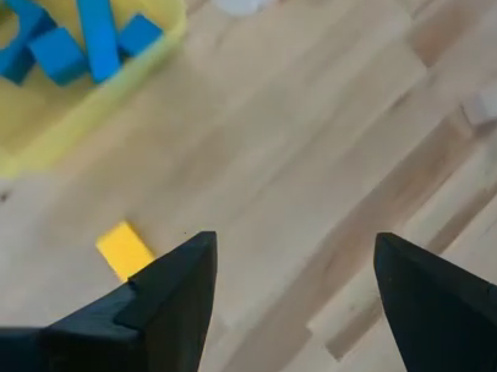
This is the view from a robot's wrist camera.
A tool is carried from the yellow block at pixel (126, 253) straight over to the blue block at pixel (10, 61). Does it head right or left in the picture?
left

In image coordinates where y increases downward, which object has the bigger y value: the blue block at pixel (10, 61) or the yellow block at pixel (126, 253)?
the yellow block

Once the picture is rotated 180 degrees, which would have the smaller top-origin y pixel value, the blue cube at pixel (56, 50) or the yellow block at pixel (126, 253)?
the yellow block

